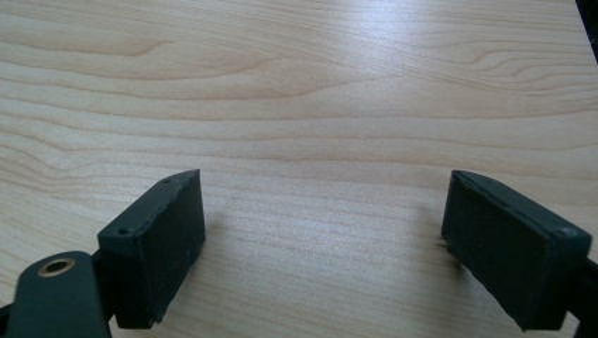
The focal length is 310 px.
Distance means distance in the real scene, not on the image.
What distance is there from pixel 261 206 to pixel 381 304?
4.9 centimetres

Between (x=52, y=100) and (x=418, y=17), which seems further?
(x=418, y=17)

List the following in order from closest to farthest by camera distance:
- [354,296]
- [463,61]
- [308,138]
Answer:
[354,296], [308,138], [463,61]

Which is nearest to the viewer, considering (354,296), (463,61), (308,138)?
(354,296)

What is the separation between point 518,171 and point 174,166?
0.420 ft

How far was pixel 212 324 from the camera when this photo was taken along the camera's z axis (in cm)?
8.9

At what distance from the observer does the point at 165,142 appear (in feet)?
0.393

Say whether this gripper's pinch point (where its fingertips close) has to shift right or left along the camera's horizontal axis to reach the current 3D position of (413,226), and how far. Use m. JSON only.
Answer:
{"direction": "right", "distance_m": 0.030}

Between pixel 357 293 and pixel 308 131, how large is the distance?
62mm

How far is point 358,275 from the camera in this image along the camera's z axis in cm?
9.5

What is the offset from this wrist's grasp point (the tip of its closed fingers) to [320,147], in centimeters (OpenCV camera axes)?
(0.0, -1.5, 0.6)

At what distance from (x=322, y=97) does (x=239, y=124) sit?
0.037 m

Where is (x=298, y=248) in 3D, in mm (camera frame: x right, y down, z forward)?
(0, 26, 100)

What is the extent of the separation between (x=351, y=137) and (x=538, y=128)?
0.075 meters

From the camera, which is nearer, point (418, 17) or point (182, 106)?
point (182, 106)

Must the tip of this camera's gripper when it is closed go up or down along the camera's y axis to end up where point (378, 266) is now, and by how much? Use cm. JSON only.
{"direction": "down", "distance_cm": 2.4}

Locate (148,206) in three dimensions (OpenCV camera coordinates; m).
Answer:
(-0.033, 0.008, 0.068)

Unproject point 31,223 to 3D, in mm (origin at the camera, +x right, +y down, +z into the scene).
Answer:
(-91, 19, 104)

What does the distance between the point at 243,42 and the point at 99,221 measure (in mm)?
99

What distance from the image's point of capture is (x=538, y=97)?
0.129 metres

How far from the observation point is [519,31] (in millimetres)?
150

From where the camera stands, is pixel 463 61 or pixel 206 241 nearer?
pixel 206 241

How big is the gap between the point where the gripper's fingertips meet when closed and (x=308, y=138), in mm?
21

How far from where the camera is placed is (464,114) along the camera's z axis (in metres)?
0.125

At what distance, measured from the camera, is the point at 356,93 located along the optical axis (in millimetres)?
131

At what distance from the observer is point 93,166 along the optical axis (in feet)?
0.376

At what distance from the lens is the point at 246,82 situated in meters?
0.135
